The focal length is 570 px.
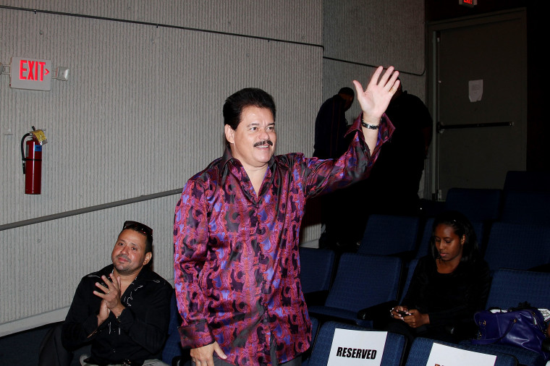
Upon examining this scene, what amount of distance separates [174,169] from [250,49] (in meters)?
1.26

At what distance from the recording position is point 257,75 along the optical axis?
4969 mm

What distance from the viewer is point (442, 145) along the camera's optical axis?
7.63 metres

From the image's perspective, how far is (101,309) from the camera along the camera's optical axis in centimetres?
263

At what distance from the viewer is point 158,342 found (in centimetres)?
263

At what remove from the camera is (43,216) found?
4035 mm

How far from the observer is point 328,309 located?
336 centimetres

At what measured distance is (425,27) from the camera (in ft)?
25.2

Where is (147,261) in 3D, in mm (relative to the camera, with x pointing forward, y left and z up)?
(2891, 645, -399)

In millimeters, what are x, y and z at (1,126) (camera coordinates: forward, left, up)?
(3844, 1846, 379)

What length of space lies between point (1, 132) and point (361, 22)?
171 inches

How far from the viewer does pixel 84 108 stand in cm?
414

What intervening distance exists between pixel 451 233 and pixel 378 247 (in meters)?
1.27

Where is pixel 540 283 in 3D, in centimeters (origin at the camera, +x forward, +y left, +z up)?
(275, -129, -49)

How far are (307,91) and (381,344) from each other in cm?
346

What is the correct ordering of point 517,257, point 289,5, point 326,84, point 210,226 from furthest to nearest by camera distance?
point 326,84
point 289,5
point 517,257
point 210,226

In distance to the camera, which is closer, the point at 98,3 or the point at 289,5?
the point at 98,3

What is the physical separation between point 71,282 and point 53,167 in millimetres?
855

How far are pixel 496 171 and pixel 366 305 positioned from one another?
14.4 ft

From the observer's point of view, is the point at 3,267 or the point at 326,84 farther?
the point at 326,84

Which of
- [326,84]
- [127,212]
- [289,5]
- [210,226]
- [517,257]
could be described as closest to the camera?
[210,226]

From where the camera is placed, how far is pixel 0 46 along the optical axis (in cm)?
382

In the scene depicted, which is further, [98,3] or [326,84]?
[326,84]
